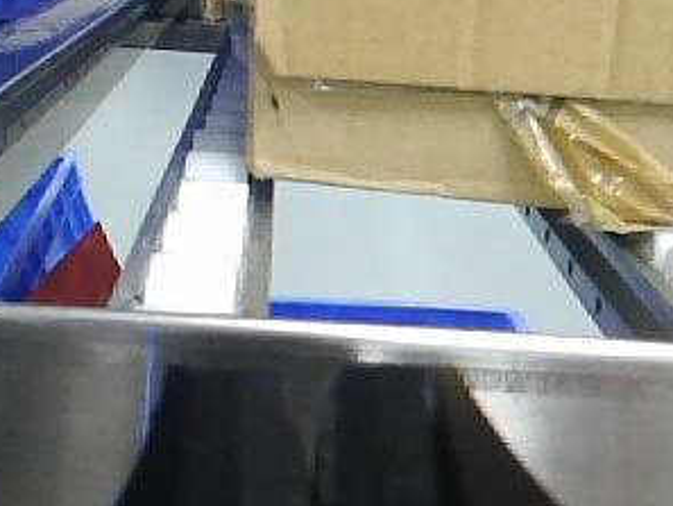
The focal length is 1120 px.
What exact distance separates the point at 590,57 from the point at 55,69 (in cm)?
20.7

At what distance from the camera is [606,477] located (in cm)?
19.2

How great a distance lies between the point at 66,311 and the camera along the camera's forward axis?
0.589 ft

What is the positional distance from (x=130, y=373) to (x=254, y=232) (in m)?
0.158

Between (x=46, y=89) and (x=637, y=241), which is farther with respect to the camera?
(x=46, y=89)

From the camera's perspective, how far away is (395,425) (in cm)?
10.0

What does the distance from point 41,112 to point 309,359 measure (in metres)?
0.260

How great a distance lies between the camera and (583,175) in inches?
13.61

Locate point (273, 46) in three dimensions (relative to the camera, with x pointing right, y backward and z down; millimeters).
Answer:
(-19, -336, -62)

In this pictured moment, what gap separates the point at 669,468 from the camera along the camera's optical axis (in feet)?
0.633

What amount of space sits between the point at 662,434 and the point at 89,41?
0.375 meters

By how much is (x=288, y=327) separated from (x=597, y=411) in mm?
52

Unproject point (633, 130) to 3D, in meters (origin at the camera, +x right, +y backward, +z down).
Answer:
(0.090, -0.341, -0.037)

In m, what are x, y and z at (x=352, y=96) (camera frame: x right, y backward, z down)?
(0.005, -0.347, -0.049)

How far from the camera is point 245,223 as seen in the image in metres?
0.334

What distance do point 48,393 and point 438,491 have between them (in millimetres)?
100

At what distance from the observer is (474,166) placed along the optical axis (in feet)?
1.161

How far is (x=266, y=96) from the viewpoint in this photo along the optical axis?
0.350 m

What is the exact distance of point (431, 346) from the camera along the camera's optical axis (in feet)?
0.614

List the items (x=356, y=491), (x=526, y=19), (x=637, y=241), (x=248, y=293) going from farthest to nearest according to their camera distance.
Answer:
(x=637, y=241) → (x=526, y=19) → (x=248, y=293) → (x=356, y=491)

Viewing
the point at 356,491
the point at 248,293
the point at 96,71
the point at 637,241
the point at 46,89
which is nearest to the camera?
the point at 356,491

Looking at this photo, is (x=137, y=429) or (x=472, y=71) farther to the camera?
(x=472, y=71)

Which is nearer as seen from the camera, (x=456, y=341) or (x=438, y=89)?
(x=456, y=341)
